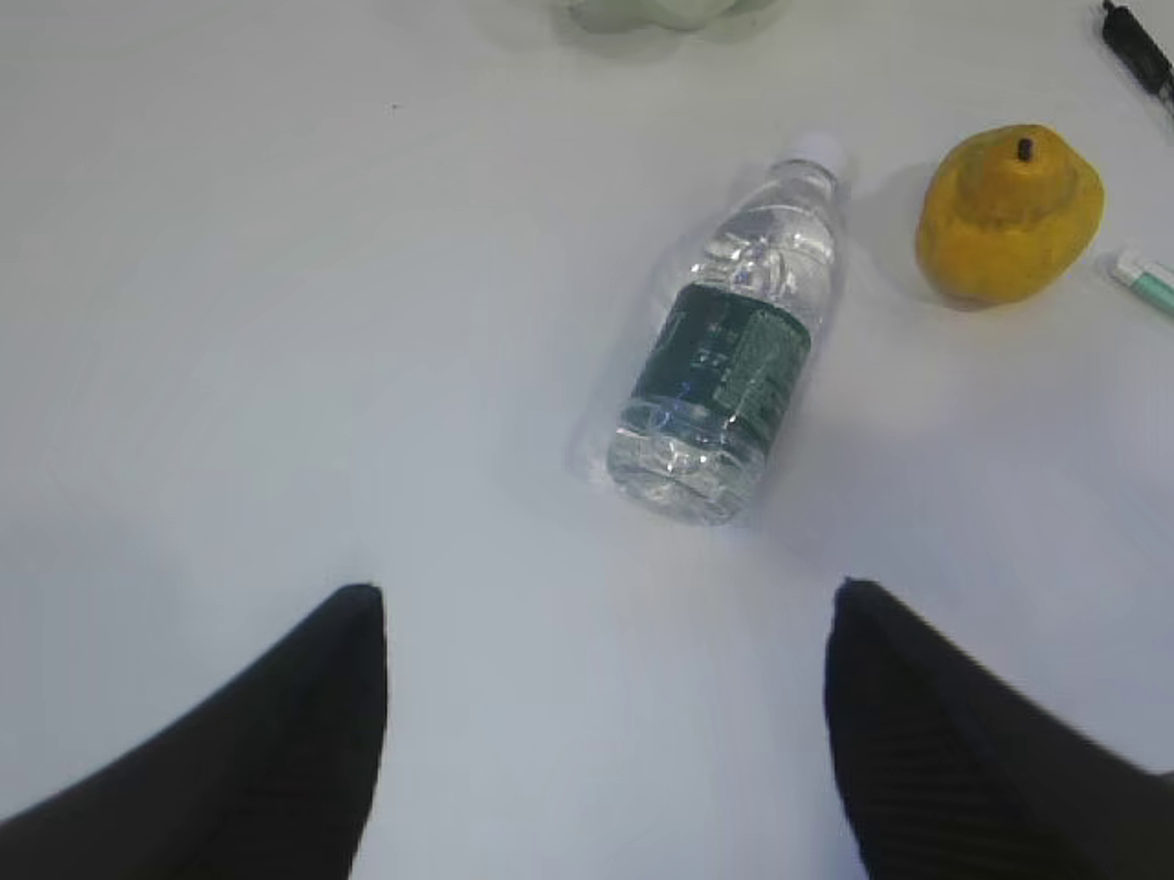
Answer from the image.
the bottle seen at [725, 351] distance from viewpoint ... 34 centimeters.
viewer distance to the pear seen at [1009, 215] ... 35 centimeters.
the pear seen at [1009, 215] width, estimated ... 8 centimeters.
